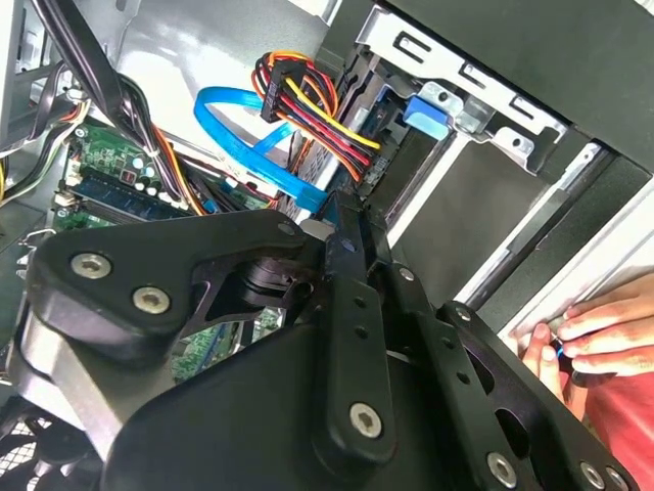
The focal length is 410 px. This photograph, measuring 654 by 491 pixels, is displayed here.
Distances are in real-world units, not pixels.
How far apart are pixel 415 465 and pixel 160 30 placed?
0.299 metres

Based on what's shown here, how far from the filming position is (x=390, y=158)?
15.6cm

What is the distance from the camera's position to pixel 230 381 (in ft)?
0.228

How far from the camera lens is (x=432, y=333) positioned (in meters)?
0.097

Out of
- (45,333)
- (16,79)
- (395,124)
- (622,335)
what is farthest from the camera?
(622,335)

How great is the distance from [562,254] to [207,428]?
0.159m

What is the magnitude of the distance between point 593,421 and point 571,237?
0.595m

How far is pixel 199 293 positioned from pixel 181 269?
0.042 feet

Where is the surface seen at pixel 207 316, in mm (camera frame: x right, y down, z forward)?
(-30, 19, 104)

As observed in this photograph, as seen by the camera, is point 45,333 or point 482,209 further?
point 482,209

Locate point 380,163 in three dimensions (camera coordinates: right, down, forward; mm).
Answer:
(21, -30, 154)

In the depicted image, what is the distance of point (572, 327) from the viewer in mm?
399

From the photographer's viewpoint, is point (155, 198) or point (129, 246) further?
point (155, 198)

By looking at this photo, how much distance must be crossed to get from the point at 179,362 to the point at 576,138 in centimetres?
39.7

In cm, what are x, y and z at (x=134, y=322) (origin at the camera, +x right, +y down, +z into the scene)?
(-3.2, 1.3, 6.7)

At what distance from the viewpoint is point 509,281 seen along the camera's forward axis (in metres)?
0.173

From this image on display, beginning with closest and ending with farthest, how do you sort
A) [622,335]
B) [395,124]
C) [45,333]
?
1. [45,333]
2. [395,124]
3. [622,335]

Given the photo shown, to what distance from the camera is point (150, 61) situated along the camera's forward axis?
28.1cm

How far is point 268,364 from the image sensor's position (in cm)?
7.6

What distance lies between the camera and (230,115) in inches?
11.94

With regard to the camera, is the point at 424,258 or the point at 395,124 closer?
the point at 395,124

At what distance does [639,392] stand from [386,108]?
2.012ft

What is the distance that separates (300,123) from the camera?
157mm
